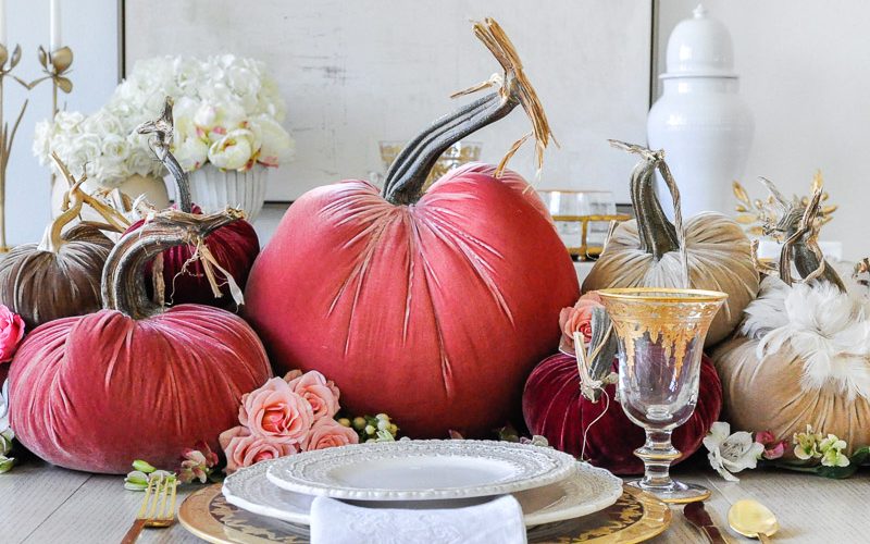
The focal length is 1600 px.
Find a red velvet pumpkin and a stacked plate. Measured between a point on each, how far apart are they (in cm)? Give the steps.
Red velvet pumpkin: pixel (419, 286), depth: about 136.0 cm
Stacked plate: pixel (425, 479), depth: about 113.3 cm
Gap in the image plane: about 13.5 cm
Depth gap = 136.0 - 113.3 = 22.7 cm
Straight-line distance = sqrt(gap in the image plane^2 + depth gap^2) = sqrt(13.5^2 + 22.7^2) = 26.4 cm
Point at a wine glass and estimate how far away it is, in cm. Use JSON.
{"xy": [661, 372], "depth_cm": 120.3}
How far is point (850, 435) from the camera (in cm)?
133.1
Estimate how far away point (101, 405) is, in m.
1.28
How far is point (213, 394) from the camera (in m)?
1.30
